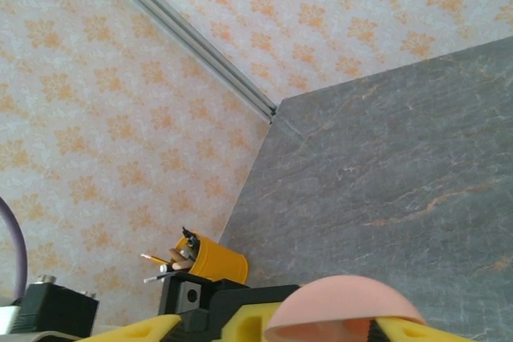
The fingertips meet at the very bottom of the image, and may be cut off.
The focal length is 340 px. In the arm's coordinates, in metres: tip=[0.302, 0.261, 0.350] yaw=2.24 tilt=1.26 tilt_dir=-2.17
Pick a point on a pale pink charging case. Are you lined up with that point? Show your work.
Pale pink charging case: pixel (330, 314)
Spot straight below the gripper: (283, 333)
Gap right in the image ~ 0.013 m
Gap up in the image ~ 0.002 m
Image right, in the arm's axes = (cos(yaw), sin(yaw)) = (cos(2.24), sin(2.24)) = (-0.620, 0.784)
Image up, in the arm's axes = (-sin(yaw), cos(yaw)) = (-0.784, -0.620)
Move = gap right * image right + gap up * image up = 0.013 * (-0.620, 0.784) + 0.002 * (-0.784, -0.620) = (-0.010, 0.009) m
New position = tip + move = (0.302, 0.261) + (-0.010, 0.009) = (0.292, 0.270) m
Length of the move = sqrt((-0.010)**2 + 0.009**2) = 0.013 m
Lined up (within 0.02 m)? 0.013 < 0.02, so yes
